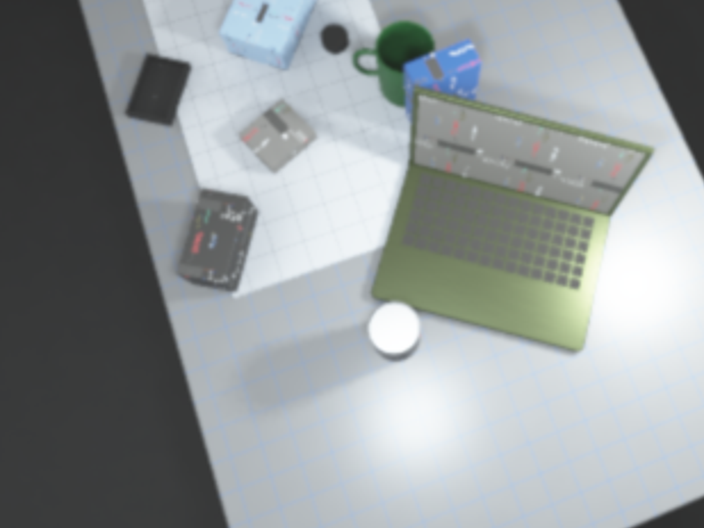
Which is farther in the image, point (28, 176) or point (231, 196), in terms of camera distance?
point (28, 176)

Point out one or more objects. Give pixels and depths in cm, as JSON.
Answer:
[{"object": "can", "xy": [395, 331], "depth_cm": 91.9}, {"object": "box", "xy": [279, 135], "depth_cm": 108.5}, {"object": "tray", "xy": [158, 89], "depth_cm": 114.3}]

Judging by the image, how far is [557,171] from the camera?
0.966 m

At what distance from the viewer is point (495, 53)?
111.7 cm

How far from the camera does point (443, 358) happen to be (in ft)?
3.369

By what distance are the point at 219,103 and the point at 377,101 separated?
235 millimetres

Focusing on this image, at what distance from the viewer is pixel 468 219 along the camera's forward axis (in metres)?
1.049

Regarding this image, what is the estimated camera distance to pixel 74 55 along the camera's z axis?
216.5cm

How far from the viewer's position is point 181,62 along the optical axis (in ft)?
3.722

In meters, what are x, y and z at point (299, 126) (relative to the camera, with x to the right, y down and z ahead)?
(-0.074, -0.202, 1.085)

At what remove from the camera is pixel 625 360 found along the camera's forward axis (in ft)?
3.288

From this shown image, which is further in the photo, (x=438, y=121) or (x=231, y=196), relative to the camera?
(x=231, y=196)

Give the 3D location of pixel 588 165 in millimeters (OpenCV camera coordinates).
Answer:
(310, -130, 927)

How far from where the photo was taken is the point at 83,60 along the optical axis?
2159mm

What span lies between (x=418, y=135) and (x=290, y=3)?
0.293 meters

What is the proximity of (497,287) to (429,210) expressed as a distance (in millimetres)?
149

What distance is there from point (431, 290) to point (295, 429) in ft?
0.860
